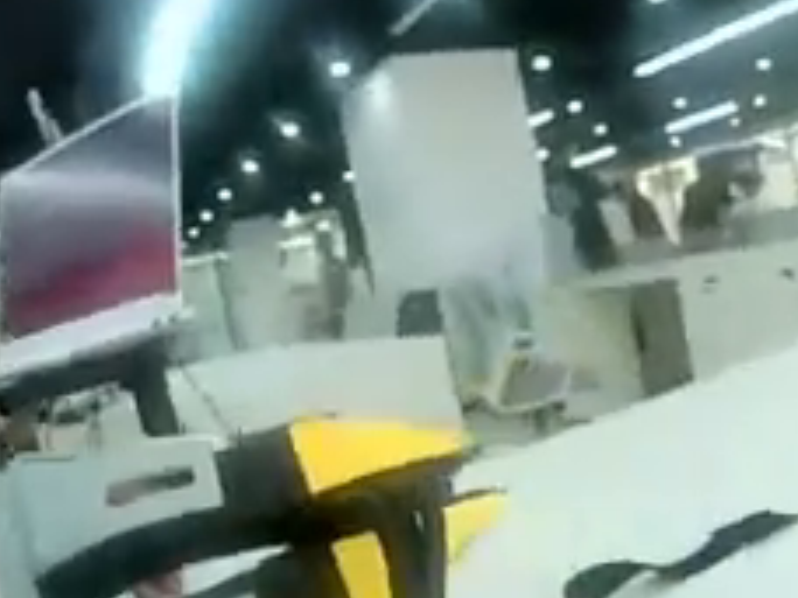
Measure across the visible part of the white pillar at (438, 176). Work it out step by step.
True span ~ 118.9 cm
Edge pixels: (356, 188), (536, 162)
Span in the image = sqrt((536 - 356)**2 + (188 - 162)**2) = 182 px
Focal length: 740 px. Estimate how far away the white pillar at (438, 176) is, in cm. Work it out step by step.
Depth = focal length * true span / span in the image = 740 * 118.9 / 182 = 483.4 cm
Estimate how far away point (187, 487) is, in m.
0.180
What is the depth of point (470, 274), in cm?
457.9
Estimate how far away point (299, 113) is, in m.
5.106
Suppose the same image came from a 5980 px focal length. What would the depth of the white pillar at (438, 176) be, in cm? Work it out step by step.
Depth = focal length * true span / span in the image = 5980 * 118.9 / 182 = 3906.7 cm
